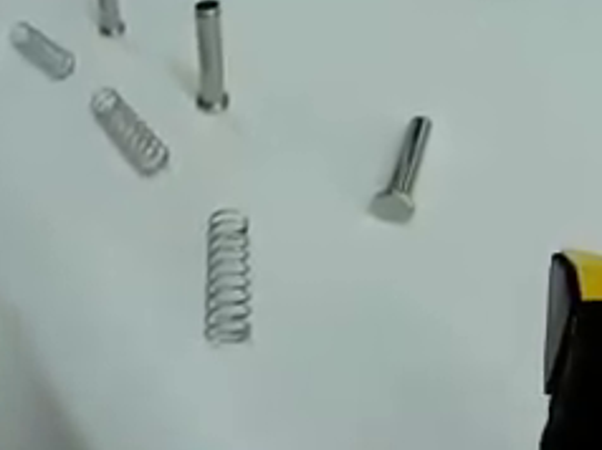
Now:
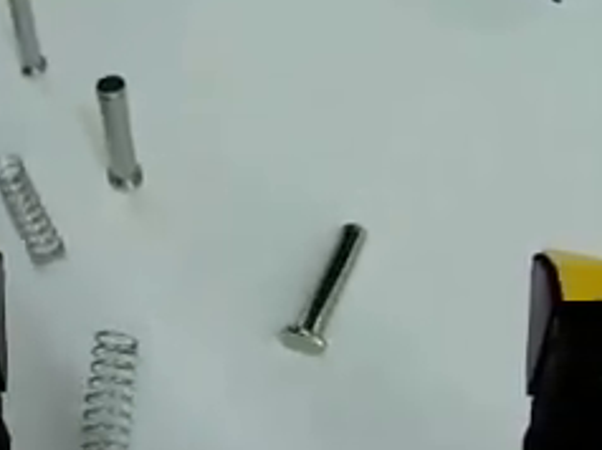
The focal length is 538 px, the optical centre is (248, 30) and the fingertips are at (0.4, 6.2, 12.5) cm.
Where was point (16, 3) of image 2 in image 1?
out of view
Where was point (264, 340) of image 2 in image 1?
[358, 209]
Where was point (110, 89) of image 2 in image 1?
[207, 8]
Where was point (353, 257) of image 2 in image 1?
[423, 139]
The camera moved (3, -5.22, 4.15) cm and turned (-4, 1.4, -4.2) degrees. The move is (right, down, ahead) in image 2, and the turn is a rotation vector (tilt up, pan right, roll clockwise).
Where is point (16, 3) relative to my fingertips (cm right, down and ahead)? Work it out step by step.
Match in image 1: out of view, so can't triangulate
Depth ~ 25.5 cm
Right of the camera ~ -11.8 cm
Down from the camera ~ -1.4 cm
From the fingertips = (right, down, depth) - fingertips = (-11.8, -1.4, 25.5) - (0.4, 6.2, 12.5) = (-12.2, -7.6, 13.0) cm
Between the fingers? no
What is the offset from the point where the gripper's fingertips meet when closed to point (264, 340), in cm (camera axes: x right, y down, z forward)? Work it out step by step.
Match in image 1: (358, 209)
Lens distortion: too large to triangulate
Depth ~ 17.7 cm
Right of the camera ~ 0.6 cm
Down from the camera ~ 11.6 cm
From the fingertips = (right, down, depth) - fingertips = (0.6, 11.6, 17.7) - (0.4, 6.2, 12.5) = (0.2, 5.4, 5.2) cm
Between the fingers? no
